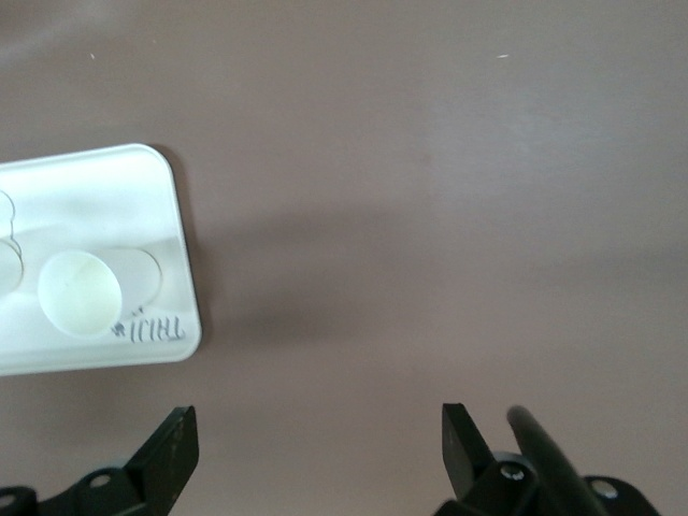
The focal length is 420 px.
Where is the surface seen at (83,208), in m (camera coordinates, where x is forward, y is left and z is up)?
(0.424, 0.270, 0.053)

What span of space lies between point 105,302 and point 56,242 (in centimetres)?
12.9

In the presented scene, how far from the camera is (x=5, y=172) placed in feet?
1.395

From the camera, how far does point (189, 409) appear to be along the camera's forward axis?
0.149 metres

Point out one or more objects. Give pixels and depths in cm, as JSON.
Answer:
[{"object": "tray", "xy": [108, 184], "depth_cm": 41.5}, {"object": "cup", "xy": [76, 291], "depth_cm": 36.5}]

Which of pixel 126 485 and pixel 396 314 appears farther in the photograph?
pixel 396 314

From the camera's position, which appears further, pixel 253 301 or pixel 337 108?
pixel 253 301

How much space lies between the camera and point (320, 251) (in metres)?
0.406

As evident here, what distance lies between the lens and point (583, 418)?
1.331 feet

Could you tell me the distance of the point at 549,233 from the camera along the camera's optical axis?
380 millimetres

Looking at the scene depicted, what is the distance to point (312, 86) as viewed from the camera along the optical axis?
0.381 meters

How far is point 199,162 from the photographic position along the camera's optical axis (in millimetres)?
405

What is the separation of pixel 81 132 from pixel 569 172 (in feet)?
1.539

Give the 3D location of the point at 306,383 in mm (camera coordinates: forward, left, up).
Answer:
(431, 41, -128)

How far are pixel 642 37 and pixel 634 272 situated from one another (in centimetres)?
20.2

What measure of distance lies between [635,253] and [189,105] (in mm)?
437

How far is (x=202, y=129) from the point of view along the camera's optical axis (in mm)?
398

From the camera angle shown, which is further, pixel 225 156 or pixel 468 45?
pixel 225 156
